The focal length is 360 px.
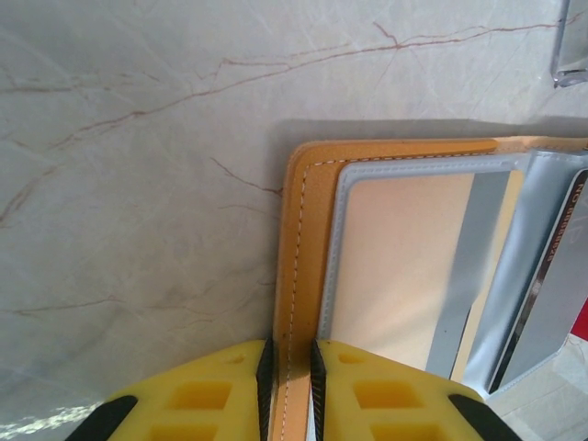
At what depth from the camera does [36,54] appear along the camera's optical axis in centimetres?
5.1

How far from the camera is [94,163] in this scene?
0.059 metres

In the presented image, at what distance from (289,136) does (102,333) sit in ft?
0.177

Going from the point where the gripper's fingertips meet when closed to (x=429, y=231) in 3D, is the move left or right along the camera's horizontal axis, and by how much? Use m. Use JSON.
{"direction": "right", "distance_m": 0.035}

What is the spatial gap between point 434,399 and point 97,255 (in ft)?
0.211

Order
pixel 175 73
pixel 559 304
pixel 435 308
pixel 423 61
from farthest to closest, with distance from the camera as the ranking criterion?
pixel 559 304 > pixel 435 308 > pixel 423 61 > pixel 175 73

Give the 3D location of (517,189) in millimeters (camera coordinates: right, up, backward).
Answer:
(63, 9, -98)

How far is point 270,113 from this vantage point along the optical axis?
6.9cm

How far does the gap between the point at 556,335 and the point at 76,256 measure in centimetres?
17.3

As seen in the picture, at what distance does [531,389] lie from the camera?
189mm

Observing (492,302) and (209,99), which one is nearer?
(209,99)

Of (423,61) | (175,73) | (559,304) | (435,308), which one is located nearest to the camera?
(175,73)

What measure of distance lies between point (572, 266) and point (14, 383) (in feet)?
0.532

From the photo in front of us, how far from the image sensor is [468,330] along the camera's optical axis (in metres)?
0.114

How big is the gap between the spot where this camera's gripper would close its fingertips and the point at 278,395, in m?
0.010

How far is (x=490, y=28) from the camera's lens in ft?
0.277

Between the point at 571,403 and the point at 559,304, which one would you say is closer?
the point at 559,304

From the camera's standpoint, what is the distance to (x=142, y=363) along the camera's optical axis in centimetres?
7.8

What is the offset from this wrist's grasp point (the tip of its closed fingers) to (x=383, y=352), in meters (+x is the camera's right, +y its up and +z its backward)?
(0.026, -0.002, -0.010)

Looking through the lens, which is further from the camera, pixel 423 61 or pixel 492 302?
pixel 492 302

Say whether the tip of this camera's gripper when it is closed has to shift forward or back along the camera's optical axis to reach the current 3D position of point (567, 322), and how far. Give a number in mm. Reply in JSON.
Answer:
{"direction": "forward", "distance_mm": 53}

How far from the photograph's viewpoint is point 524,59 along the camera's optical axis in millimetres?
93

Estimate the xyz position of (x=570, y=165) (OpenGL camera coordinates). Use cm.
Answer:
(8.0, 1.6, -10.1)

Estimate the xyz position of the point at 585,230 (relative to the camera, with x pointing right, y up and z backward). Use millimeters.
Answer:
(97, -3, -117)

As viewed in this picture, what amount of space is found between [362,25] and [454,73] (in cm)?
2.9

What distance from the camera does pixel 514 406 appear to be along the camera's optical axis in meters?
0.189
